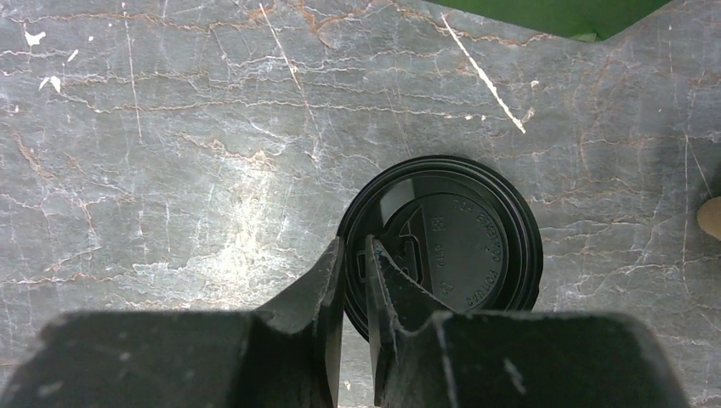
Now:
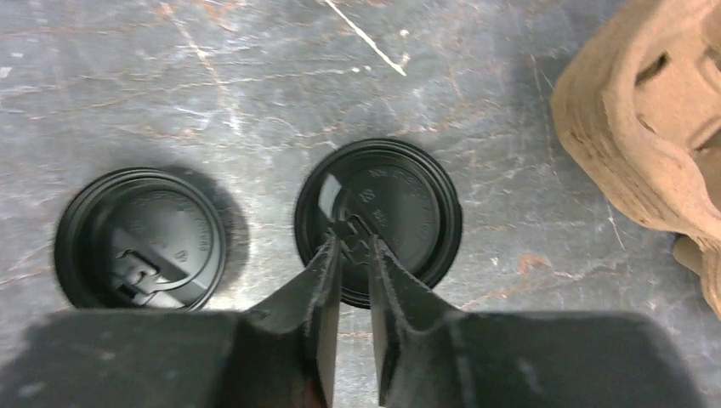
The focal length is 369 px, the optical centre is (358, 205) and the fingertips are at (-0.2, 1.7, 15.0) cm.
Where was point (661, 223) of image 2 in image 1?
out of view
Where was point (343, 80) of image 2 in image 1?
[452, 127]
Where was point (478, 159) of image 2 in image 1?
[592, 246]
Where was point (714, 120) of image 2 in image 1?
out of view
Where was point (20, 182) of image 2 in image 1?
[70, 178]
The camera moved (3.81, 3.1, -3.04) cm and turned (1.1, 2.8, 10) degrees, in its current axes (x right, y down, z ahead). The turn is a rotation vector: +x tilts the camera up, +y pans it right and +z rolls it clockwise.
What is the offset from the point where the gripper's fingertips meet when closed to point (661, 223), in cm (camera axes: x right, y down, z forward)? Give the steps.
In image 1: out of view, so can't triangulate
Depth ~ 15.6 cm
Right of the camera ~ 13.0 cm
Down from the camera ~ 0.8 cm
Offset = (right, down, depth) - fingertips = (13.0, 0.8, 15.6) - (-0.2, 1.7, 15.0) = (13.2, -0.9, 0.6) cm
Between the fingers? no
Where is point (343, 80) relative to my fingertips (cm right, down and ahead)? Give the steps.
In image 1: (452, 127)
Lens distortion: small
Without the rotation = (452, 127) rotated by (-1.1, -2.8, -10) degrees = (419, 122)
Parallax in x = 419 - 343 = 76 px
Pixels from centre = 419 - 358 = 61 px
Depth = (focal length * move right - pixels from centre * move ahead) / parallax = (369 * 3.81 - 61 * (-3.04)) / 76 = (1405.89 - (-185.44)) / 76 = 1591.33 / 76 = 20.9 cm
Right of the camera = (x - centre x) * depth / focal length = (343 - 358) * 20.9 / 369 = -0.8 cm
Down from the camera = (y - centre y) * depth / focal length = (80 - 205) * 20.9 / 369 = -7.1 cm
Offset = (right, down, depth) - fingertips = (-0.8, -7.1, 20.9) - (-0.2, 1.7, 15.0) = (-0.6, -8.8, 5.9) cm
Between the fingers? no
